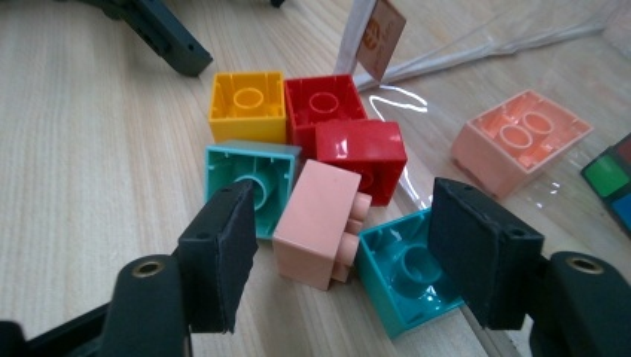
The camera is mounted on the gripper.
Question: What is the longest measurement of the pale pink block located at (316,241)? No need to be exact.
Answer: 41mm

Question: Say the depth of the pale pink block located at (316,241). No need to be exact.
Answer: 93mm

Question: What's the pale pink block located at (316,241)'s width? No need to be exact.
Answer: 23mm

